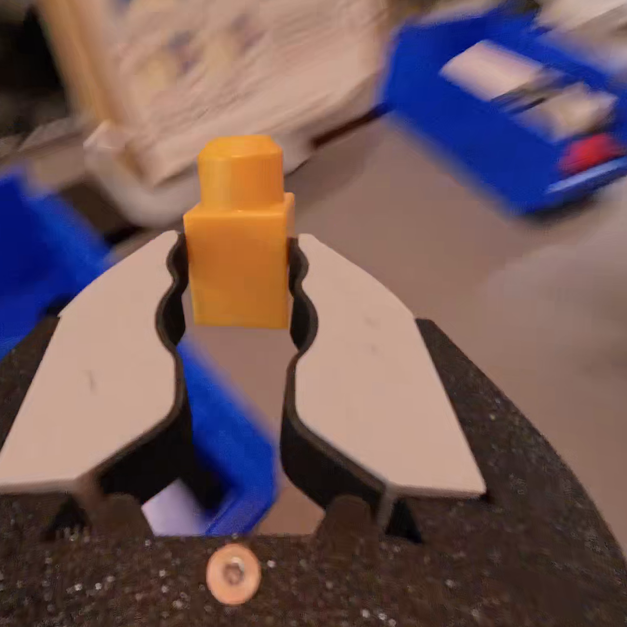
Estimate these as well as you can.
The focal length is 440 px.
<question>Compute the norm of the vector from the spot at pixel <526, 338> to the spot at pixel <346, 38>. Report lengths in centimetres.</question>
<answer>33.3 cm</answer>
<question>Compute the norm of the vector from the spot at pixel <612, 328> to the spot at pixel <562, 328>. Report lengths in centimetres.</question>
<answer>4.9 cm</answer>
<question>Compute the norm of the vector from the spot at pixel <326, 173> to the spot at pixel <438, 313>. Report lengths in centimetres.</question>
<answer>21.5 cm</answer>
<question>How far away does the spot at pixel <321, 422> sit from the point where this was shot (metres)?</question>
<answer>0.074 m</answer>
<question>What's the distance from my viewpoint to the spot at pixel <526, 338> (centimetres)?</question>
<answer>44.1 cm</answer>
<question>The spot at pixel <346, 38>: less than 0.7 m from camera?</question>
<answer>yes</answer>
